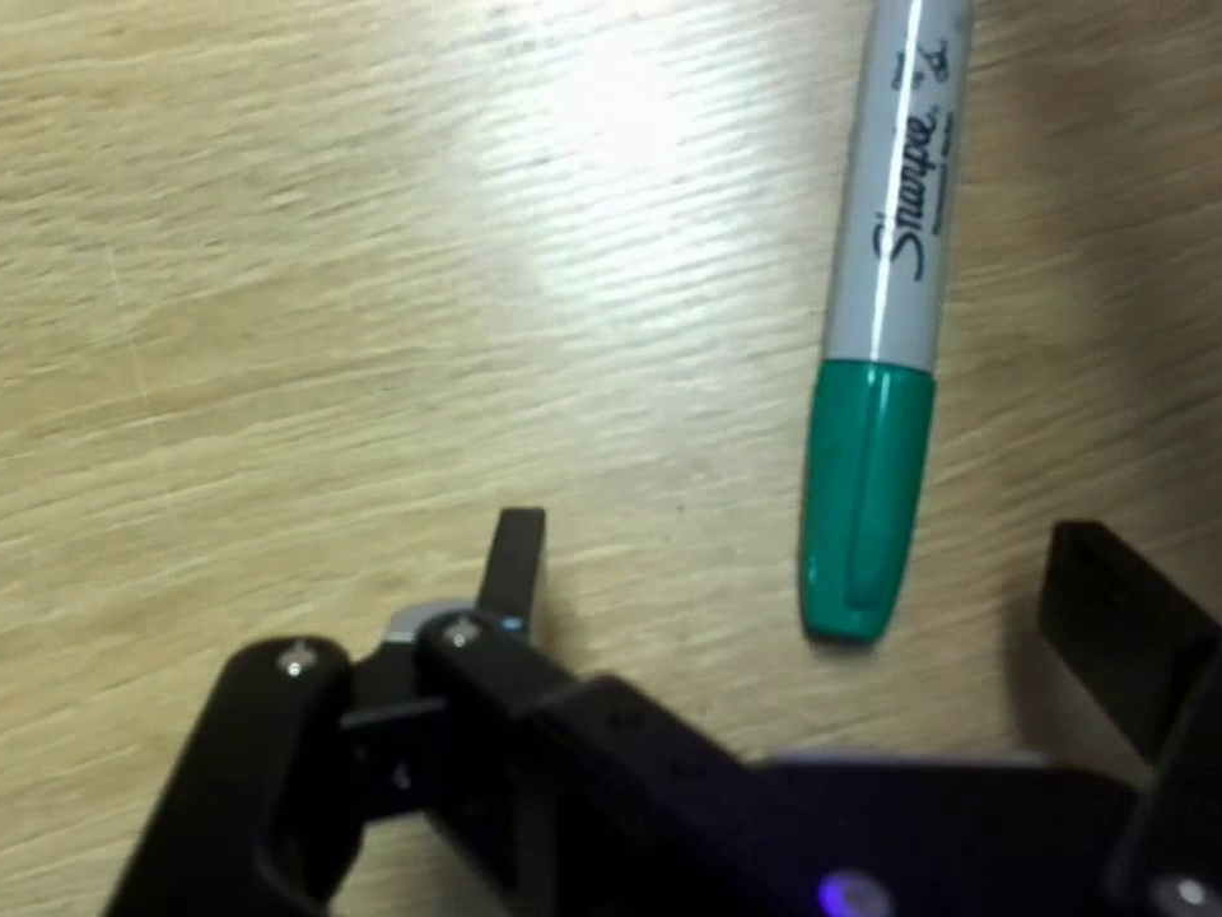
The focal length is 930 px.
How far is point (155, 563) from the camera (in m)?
0.195
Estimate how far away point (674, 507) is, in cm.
18.9
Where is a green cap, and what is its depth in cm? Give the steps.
Pixel: (875, 396)
Edges: (839, 640), (878, 363)
Apparent span = √((878 − 839)² + (640 − 363)²) = 280 px
Real span ≈ 5.3 cm
Distance = focal length × real span / apparent span = 930 × 5.3 / 280 = 17.6 cm
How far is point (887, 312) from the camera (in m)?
0.176
